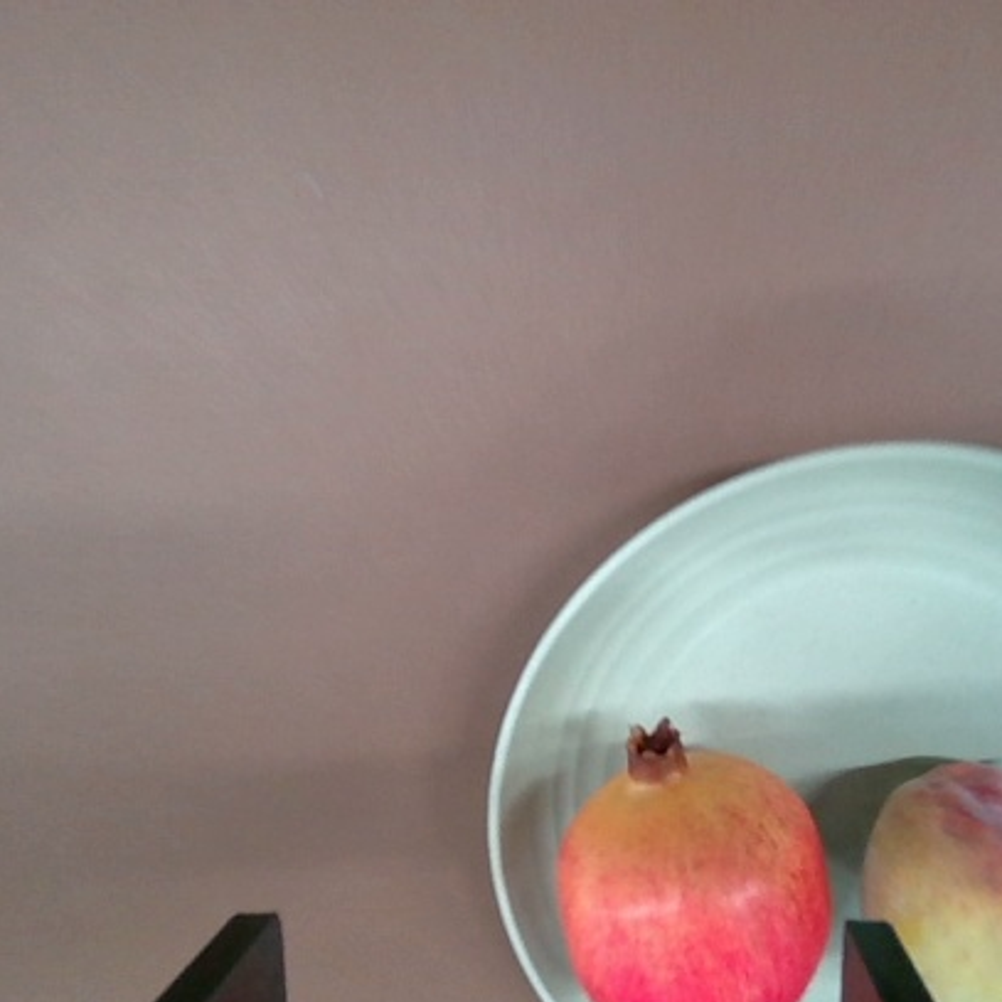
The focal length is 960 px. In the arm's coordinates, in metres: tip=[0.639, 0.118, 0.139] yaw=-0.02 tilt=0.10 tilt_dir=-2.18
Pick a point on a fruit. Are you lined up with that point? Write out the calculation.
Fruit: at (690, 862)
Going straight down, the gripper lands at: (616, 707)
Gap right in the picture ≈ 0.021 m
Gap up in the picture ≈ -0.020 m
Picture right, in the arm's axes = (cos(yaw), sin(yaw)) = (cos(-0.02), sin(-0.02)) = (1.000, -0.020)
Picture up, in the arm's axes = (-sin(yaw), cos(yaw)) = (0.020, 1.000)
Move = gap right × picture right + gap up × picture up = 0.021 × (1.000, -0.020) + (-0.020) × (0.020, 1.000) = (0.021, -0.020) m
Target = tip + move = (0.639, 0.118) + (0.021, -0.020) = (0.660, 0.098) m
Distance to move = √(0.021² + (-0.020)²) = 0.029 m
Lined up (within 0.02 m)? 0.029 ≥ 0.02, so no
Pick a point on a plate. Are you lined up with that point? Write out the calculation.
Plate: at (843, 614)
Going straight down, the gripper lands at: (616, 707)
Gap right in the picture ≈ 0.068 m
Gap up in the picture ≈ 0.027 m
Picture right, in the arm's axes = (cos(yaw), sin(yaw)) = (cos(-0.02), sin(-0.02)) = (1.000, -0.020)
Picture up, in the arm's axes = (-sin(yaw), cos(yaw)) = (0.020, 1.000)
Move = gap right × picture right + gap up × picture up = 0.068 × (1.000, -0.020) + 0.027 × (0.020, 1.000) = (0.069, 0.026) m
Target = tip + move = (0.639, 0.118) + (0.069, 0.026) = (0.708, 0.144) m
Distance to move = √(0.069² + 0.026²) = 0.074 m
Lined up (within 0.02 m)? 0.074 ≥ 0.02, so no
